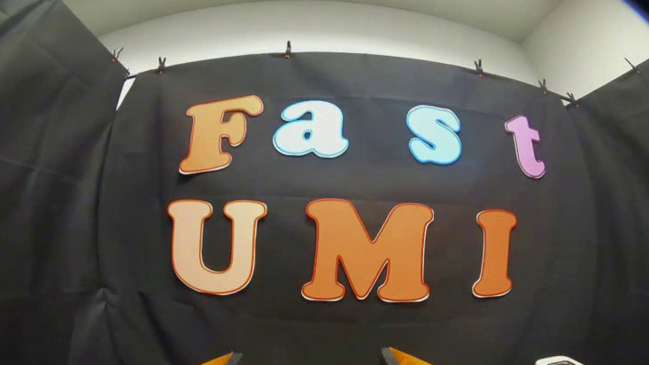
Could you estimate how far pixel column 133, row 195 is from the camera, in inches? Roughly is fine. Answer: 31 inches, roughly.
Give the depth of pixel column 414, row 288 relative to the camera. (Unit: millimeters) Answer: 675 millimeters or so.
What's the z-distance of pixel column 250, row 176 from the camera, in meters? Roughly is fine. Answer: The depth is 0.79 meters.
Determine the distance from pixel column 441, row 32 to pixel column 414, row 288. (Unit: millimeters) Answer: Around 1903 millimeters.
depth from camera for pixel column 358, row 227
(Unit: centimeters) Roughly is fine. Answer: That's 72 centimeters.
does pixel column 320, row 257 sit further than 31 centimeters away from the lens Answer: yes
